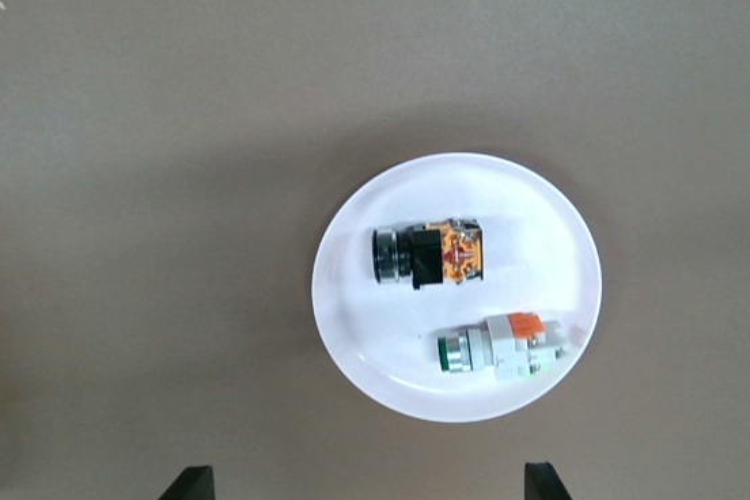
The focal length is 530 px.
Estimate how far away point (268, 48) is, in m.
0.31
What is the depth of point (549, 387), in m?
0.35
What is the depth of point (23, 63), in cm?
31.5
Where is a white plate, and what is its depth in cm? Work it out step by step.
Location: (378, 328)
Endpoints: (311, 288), (601, 288)
Apparent span = 601 − 311 = 290 px
Real span ≈ 18.6 cm
Depth = focal length × real span / apparent span = 530 × 18.6 / 290 = 34.0 cm
